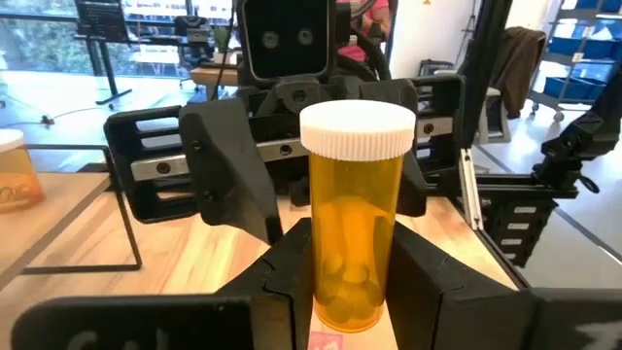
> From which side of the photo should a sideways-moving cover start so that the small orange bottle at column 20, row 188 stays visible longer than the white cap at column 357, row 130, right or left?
Right
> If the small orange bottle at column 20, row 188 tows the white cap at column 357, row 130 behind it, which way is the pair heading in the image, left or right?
Left
